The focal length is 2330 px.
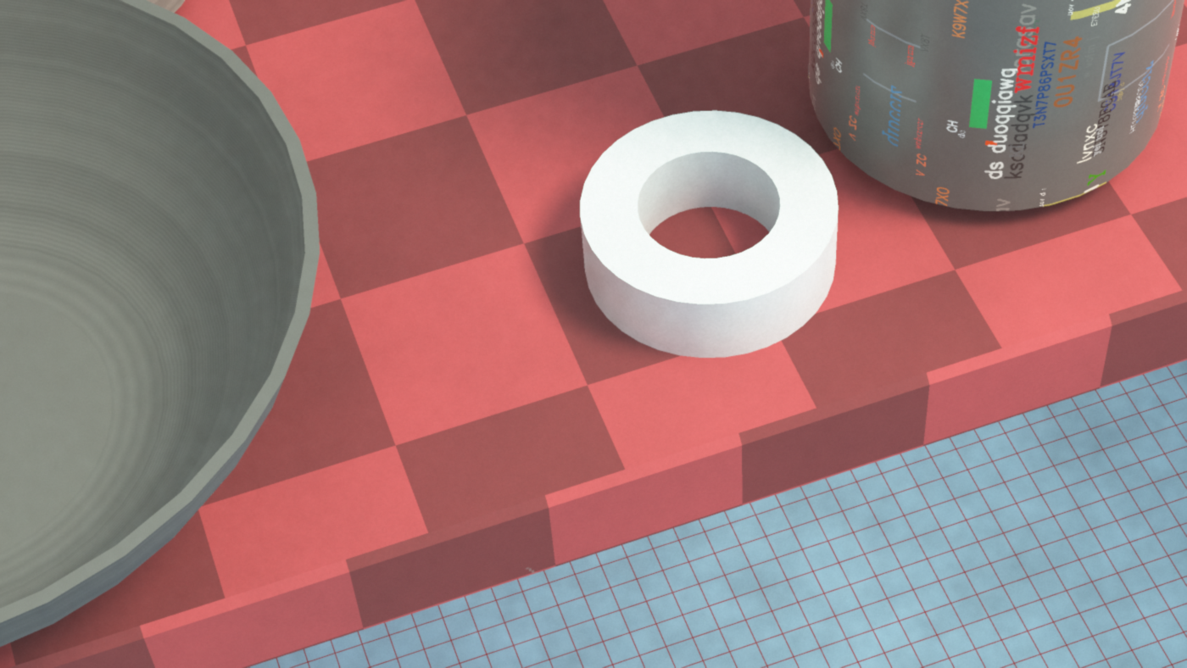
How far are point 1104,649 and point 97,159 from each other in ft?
3.720

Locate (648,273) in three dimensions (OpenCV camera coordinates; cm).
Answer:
(1.2, -1.3, 51.0)

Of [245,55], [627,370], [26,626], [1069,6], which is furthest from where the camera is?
[245,55]

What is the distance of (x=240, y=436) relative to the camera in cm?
44.3

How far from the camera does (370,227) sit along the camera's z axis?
21.57 inches

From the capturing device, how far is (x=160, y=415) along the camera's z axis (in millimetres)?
509

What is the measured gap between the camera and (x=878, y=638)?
5.115 ft

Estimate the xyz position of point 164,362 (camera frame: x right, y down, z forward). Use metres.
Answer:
(-0.095, 0.006, 0.517)

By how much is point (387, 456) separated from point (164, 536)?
0.076 m

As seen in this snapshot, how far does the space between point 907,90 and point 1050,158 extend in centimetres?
3.7

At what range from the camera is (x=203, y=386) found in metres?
0.503

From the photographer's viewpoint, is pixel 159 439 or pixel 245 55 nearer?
pixel 159 439

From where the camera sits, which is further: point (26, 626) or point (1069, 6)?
point (1069, 6)

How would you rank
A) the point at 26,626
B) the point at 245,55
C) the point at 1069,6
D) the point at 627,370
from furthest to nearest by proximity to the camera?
the point at 245,55 > the point at 627,370 > the point at 1069,6 > the point at 26,626

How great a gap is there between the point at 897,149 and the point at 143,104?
0.560 ft

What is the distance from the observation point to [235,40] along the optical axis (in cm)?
58.9

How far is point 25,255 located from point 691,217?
155 millimetres

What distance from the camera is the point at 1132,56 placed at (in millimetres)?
506

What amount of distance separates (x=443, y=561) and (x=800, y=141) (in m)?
0.126

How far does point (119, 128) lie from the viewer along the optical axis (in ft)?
1.745

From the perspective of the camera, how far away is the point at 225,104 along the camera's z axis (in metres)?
0.510

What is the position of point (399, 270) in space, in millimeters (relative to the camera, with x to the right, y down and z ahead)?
(-45, -15, 539)
